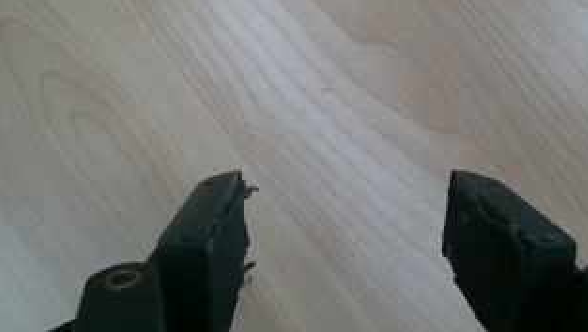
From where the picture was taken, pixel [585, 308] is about 0.06 meters away.
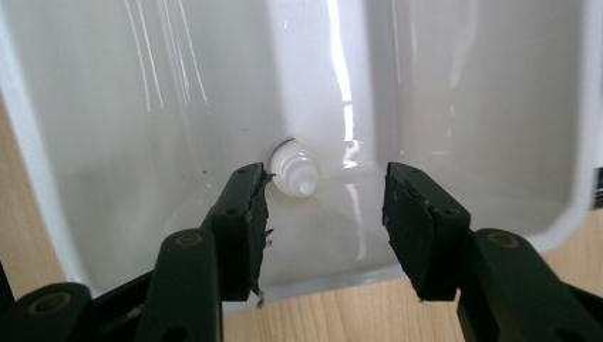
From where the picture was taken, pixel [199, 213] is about 0.21 meters away.
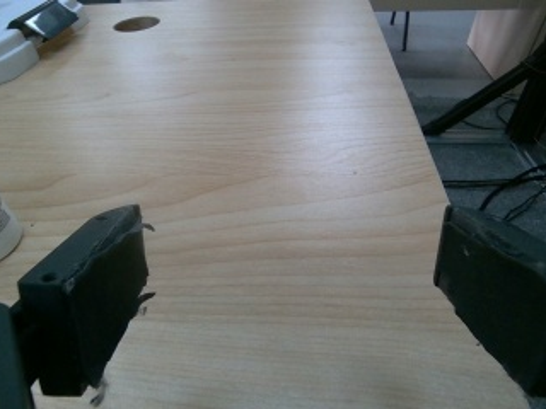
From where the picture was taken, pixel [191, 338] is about 0.13 meters away.
